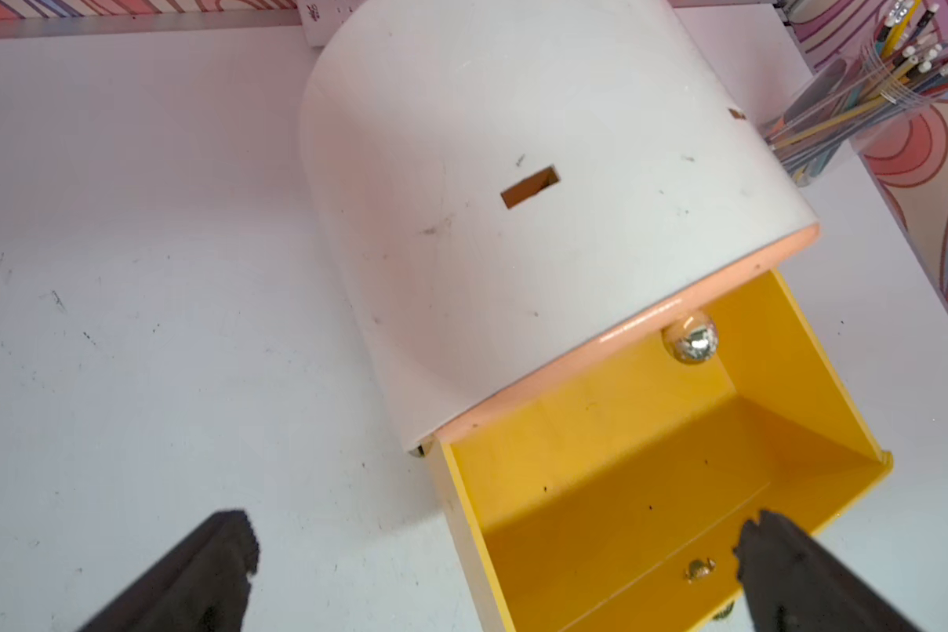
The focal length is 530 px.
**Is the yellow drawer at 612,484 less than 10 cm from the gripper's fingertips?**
No.

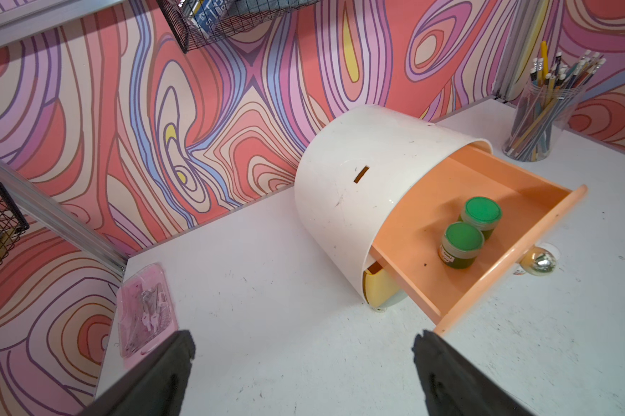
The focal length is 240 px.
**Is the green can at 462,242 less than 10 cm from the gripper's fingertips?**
No.

